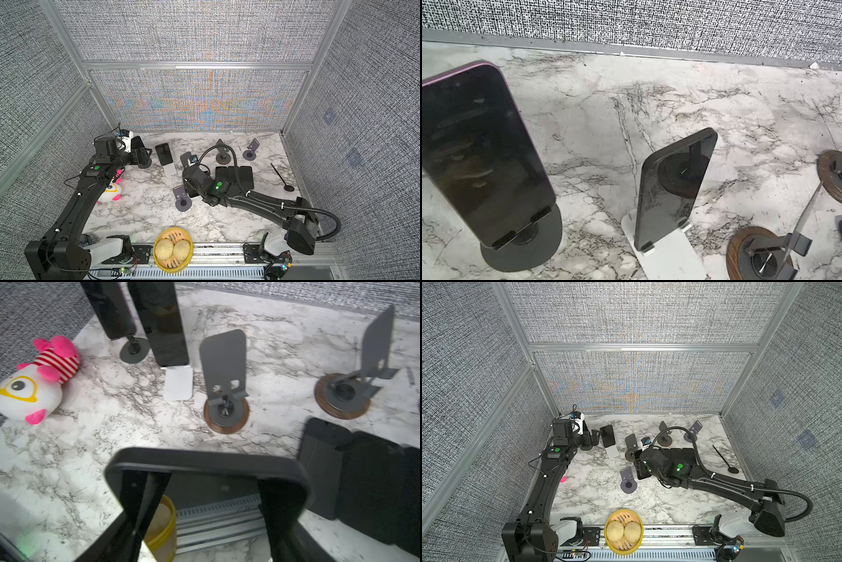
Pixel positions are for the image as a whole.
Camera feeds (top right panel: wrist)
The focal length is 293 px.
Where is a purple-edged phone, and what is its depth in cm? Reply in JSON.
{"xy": [469, 149], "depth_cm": 21.4}
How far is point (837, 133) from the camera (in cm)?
54.1
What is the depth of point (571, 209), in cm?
35.4
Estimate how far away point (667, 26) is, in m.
0.523
